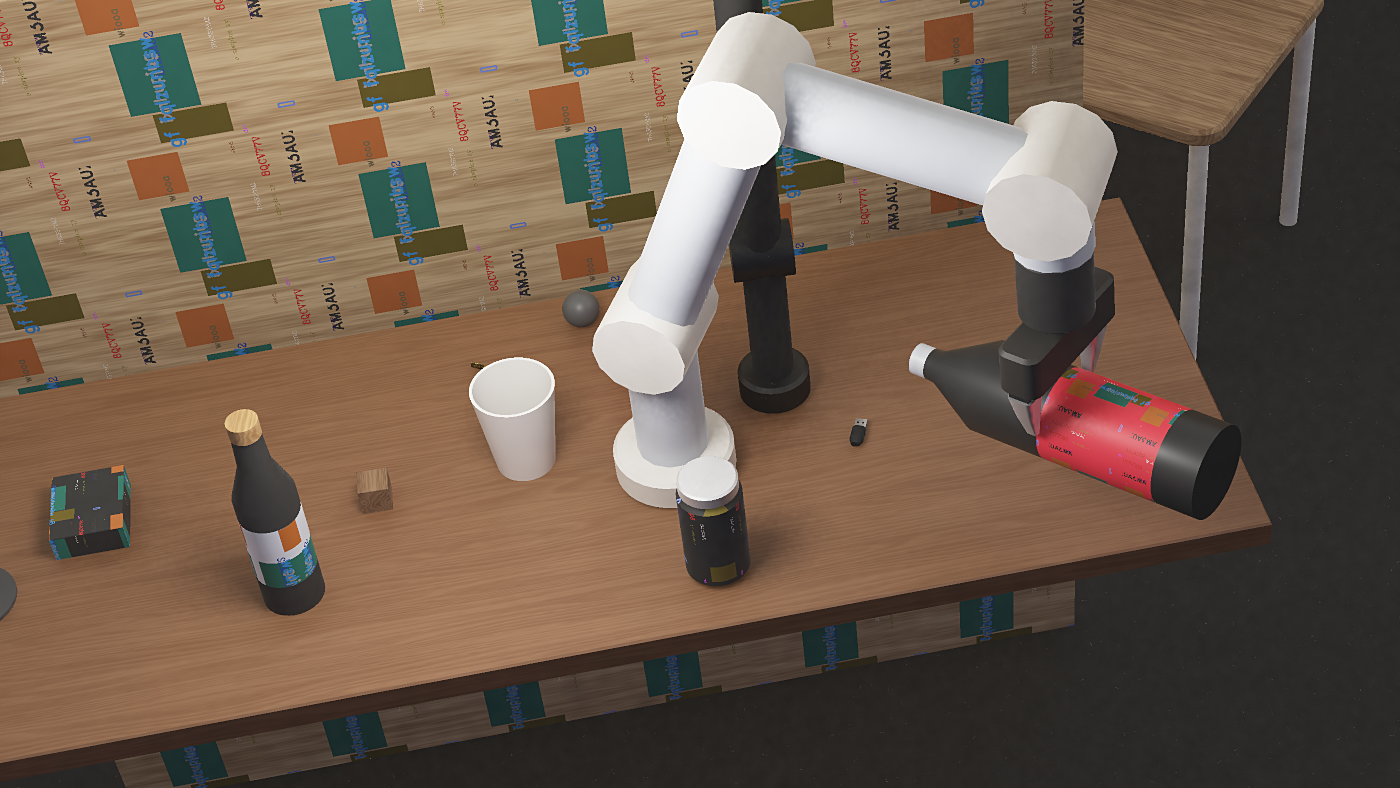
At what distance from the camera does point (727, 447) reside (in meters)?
2.41

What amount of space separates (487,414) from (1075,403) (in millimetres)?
575

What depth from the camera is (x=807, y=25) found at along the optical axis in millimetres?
2689

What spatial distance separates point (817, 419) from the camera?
2.48 metres

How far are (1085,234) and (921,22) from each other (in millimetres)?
756

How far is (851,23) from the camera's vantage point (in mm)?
2697

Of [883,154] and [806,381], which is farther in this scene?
[806,381]

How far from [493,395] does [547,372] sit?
67mm

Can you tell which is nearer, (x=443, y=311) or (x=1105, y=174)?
(x=1105, y=174)

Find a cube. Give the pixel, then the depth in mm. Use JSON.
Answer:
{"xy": [374, 490], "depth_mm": 2422}

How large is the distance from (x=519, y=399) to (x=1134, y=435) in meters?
0.65

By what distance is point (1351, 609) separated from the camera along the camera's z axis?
3424mm

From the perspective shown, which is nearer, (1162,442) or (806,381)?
(1162,442)

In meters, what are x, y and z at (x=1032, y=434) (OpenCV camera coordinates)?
(0.294, 0.036, 2.183)

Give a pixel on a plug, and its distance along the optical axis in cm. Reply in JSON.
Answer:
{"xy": [858, 432], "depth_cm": 244.5}

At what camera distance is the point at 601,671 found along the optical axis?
3353mm

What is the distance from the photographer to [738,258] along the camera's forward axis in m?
2.36

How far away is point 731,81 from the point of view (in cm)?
202.0

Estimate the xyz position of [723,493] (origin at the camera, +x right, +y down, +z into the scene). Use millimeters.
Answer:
(21, 90, 2247)
